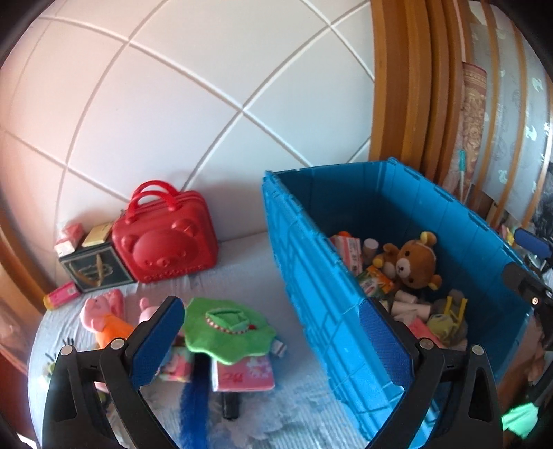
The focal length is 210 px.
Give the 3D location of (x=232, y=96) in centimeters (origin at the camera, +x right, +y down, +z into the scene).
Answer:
(-11.3, -39.4, 49.9)

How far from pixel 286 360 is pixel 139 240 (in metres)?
0.48

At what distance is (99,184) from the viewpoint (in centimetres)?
49.9

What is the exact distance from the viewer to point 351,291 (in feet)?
0.72

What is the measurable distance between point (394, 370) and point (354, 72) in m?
0.80

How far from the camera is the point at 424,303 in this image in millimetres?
439

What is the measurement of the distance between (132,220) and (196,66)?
18.01 inches

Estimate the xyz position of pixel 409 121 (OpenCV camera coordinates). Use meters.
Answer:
(0.480, -0.405, 0.554)

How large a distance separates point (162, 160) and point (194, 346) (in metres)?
0.51

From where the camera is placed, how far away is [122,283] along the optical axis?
23.46 inches

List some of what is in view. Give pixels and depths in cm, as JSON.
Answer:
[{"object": "pink tissue pack", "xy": [244, 372], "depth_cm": 34.9}, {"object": "green plush hat", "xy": [227, 330], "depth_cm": 39.6}, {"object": "dark box", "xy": [94, 271], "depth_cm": 52.7}, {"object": "white quilted headboard", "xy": [207, 86], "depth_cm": 46.0}, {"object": "brown teddy bear", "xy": [417, 264], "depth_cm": 42.7}, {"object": "red bear-faced case", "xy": [166, 238], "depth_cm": 51.3}]

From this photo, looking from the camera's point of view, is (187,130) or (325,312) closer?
(325,312)

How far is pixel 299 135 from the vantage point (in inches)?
24.90

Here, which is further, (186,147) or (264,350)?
(186,147)

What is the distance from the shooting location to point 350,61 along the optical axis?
1.637 feet

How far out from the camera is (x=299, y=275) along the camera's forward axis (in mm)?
348

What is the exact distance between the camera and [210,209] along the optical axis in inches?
27.28

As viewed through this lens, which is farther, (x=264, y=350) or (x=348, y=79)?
(x=348, y=79)
